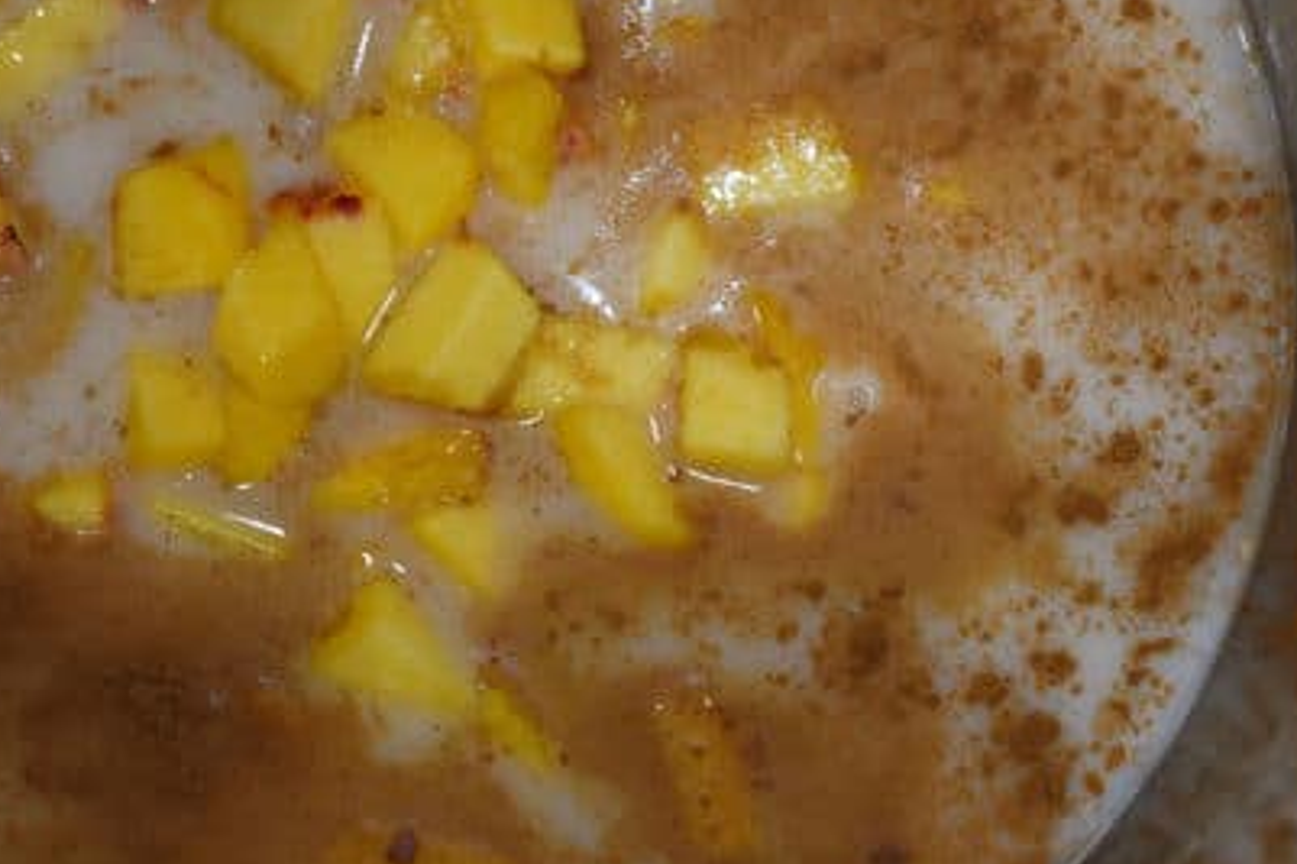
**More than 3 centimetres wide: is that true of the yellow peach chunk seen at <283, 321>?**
no

